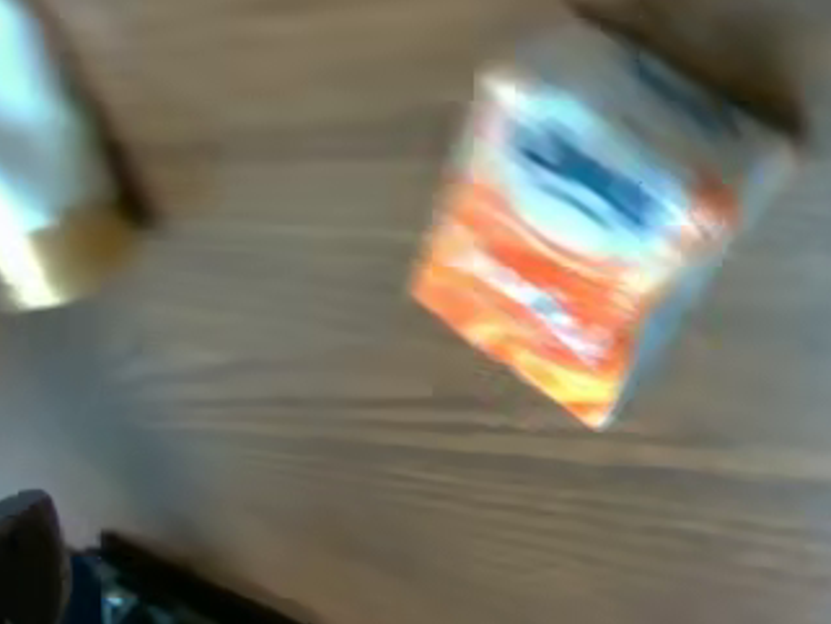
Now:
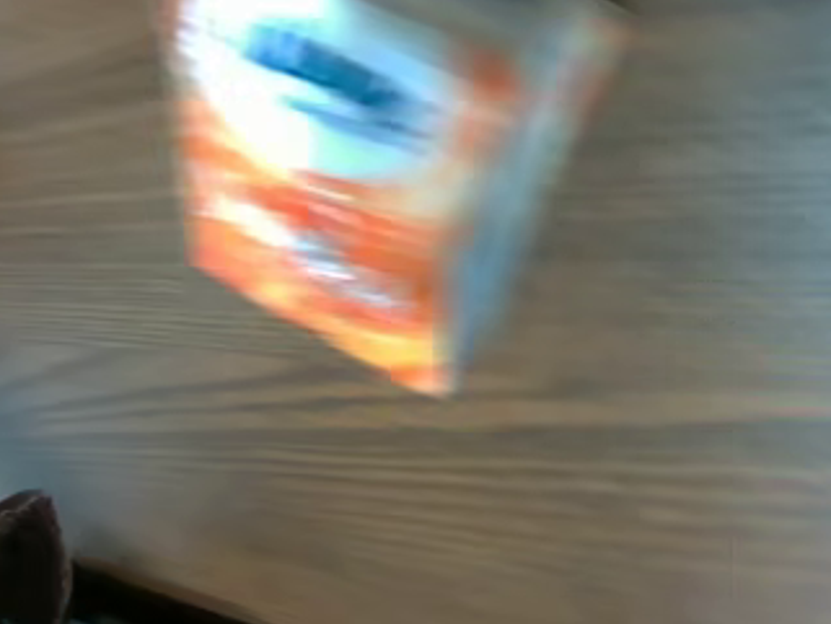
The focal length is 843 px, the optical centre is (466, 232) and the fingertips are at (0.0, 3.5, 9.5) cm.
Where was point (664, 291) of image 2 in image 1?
[793, 363]
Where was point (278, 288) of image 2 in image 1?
[490, 328]
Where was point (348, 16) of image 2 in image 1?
[616, 140]
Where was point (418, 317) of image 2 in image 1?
[607, 364]
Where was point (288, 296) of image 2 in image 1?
[497, 335]
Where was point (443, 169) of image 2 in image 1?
[657, 254]
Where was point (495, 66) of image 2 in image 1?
[711, 185]
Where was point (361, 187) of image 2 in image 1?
[592, 260]
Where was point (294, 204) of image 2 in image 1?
[532, 266]
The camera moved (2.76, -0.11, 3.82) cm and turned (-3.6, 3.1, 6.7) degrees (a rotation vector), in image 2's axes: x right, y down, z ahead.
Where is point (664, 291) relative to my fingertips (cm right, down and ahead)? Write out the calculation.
Match in image 1: (793, 363)
Lens distortion: small
Corrected for the turn = (793, 363) rotated by (3.6, -3.1, -6.7) degrees = (749, 272)
Disparity in x = 749 - 664 = 85 px
Pixels from centre = 749 - 466 = 283 px
Depth = (focal length * move right - pixels from centre * move ahead) / disparity = (843 * 2.76 - 283 * 3.82) / 85 = (2326.68 - 1081.06) / 85 = 1245.62 / 85 = 14.7 cm
Right of the camera = (x - centre x) * depth / focal length = (664 - 466) * 14.7 / 843 = 3.5 cm
Down from the camera = (y - centre y) * depth / focal length = (291 - 232) * 14.7 / 843 = 1.0 cm
Offset = (right, down, depth) - fingertips = (3.5, 1.0, 14.7) - (0.0, 3.5, 9.5) = (3.5, -2.5, 5.2) cm
If I closed now, would that point be between the fingertips? no
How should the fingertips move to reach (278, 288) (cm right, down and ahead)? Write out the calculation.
Match in image 1: (490, 328)
Lens distortion: small
Corrected for the turn = (490, 328) rotated by (3.6, -3.1, -6.7) degrees = (452, 274)
Disparity in x = 452 - 278 = 174 px
Pixels from centre = 452 - 466 = -14 px
Depth = (focal length * move right - pixels from centre * move ahead) / disparity = (843 * 2.76 - (-14) * 3.82) / 174 = (2326.68 - (-53.48)) / 174 = 2380.16 / 174 = 13.7 cm
Right of the camera = (x - centre x) * depth / focal length = (278 - 466) * 13.7 / 843 = -3.1 cm
Down from the camera = (y - centre y) * depth / focal length = (288 - 232) * 13.7 / 843 = 0.9 cm
Offset = (right, down, depth) - fingertips = (-3.1, 0.9, 13.7) - (0.0, 3.5, 9.5) = (-3.1, -2.6, 4.2) cm
If I closed now, would that point be between the fingertips? no
